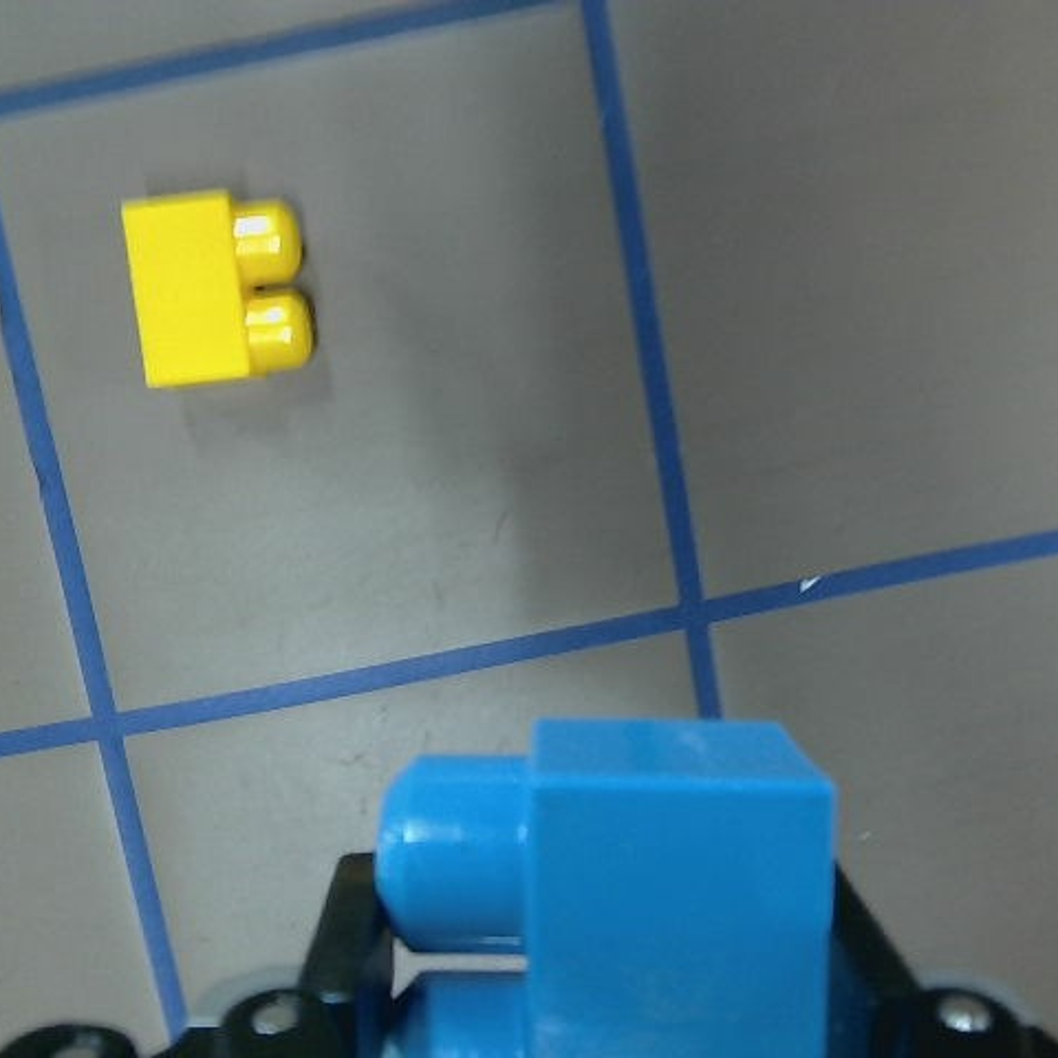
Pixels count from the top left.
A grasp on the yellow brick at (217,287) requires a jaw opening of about 6 centimetres.
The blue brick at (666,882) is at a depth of 12 centimetres.
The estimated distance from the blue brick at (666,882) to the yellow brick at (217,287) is 31 centimetres.
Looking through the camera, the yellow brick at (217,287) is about 37 centimetres away.
